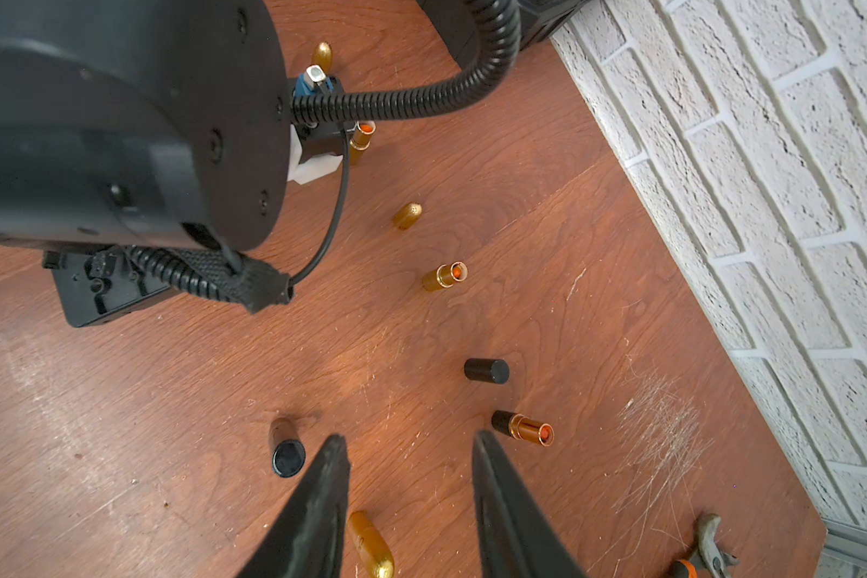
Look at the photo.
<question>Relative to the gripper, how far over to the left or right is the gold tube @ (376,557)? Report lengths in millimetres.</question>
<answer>27 mm to the left</answer>
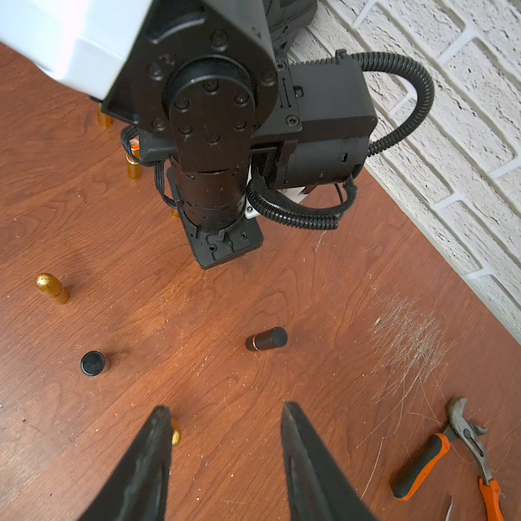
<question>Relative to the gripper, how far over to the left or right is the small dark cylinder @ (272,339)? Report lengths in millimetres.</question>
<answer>40 mm to the right</answer>
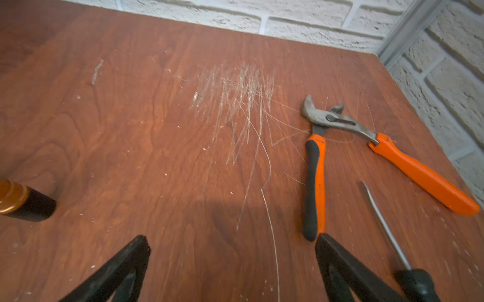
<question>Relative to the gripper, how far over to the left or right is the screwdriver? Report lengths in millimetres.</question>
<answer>143 mm to the right</answer>
